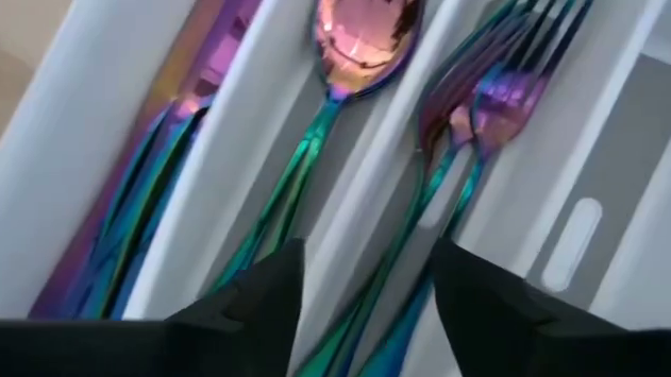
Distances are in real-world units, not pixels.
Query: how far the spot at pixel (542, 115) from the spot at pixel (26, 222)
Result: ~8.3 inches
Query: Check which of the spot at pixel (579, 137) and the spot at pixel (542, 115) is farther from the camera.
Result: It's the spot at pixel (542, 115).
Query: Work out how far the spot at pixel (620, 166) is from the camera's viewpoint.
Result: It's 5.7 inches away.
Query: Checking: how far is the spot at pixel (274, 349) from my camera right now?
Result: The spot at pixel (274, 349) sits about 2.9 inches away.
Query: What's the depth to the spot at pixel (107, 132)?
Result: The spot at pixel (107, 132) sits about 5.9 inches away.
Query: Could you estimate how far the spot at pixel (26, 222) is from the camera?
Result: Roughly 5.4 inches from the viewpoint.
